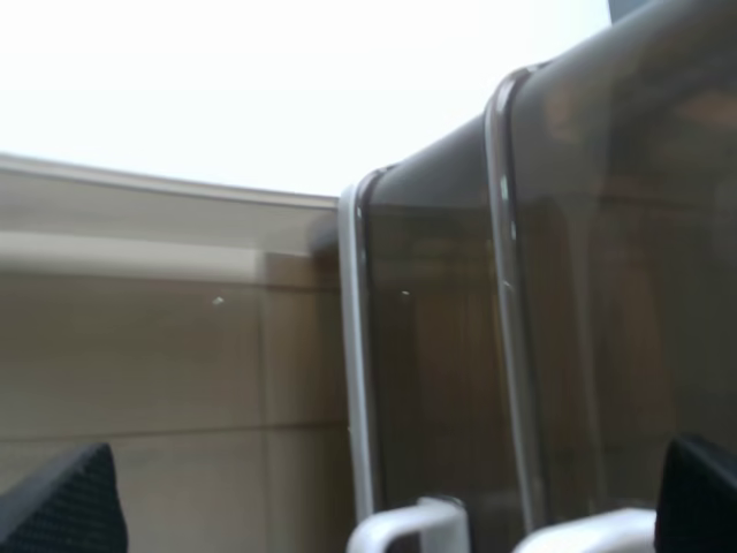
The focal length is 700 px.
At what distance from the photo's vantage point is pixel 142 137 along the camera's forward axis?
315mm

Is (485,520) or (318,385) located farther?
(318,385)

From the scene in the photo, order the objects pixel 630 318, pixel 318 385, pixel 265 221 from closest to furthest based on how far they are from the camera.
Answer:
pixel 630 318 < pixel 265 221 < pixel 318 385

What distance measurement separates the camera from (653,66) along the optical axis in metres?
0.154

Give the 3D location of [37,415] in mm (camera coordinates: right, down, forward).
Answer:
(-135, 56, 286)

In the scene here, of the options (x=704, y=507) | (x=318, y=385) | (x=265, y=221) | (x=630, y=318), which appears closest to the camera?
(x=704, y=507)

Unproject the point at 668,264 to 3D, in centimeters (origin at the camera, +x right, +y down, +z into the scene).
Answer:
(6.8, -0.3, 16.2)

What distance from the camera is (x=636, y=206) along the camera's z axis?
16.6 centimetres

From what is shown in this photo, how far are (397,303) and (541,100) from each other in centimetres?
9.0

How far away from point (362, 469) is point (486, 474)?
51 millimetres

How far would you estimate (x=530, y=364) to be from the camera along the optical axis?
185 mm

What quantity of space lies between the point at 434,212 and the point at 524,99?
55 millimetres

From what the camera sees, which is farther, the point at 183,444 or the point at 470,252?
the point at 183,444

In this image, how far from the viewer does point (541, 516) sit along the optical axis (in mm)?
181

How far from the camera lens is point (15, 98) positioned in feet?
0.957

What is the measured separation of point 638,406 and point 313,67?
0.834ft

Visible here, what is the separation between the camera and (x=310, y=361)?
344mm

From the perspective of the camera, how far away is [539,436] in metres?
0.183

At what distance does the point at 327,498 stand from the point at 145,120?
0.197 metres

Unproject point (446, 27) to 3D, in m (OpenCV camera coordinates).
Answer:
(0.043, -0.144, 0.405)

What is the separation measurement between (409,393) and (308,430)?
0.393ft

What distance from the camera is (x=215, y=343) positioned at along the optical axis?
1.057 ft

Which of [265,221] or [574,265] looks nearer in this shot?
[574,265]
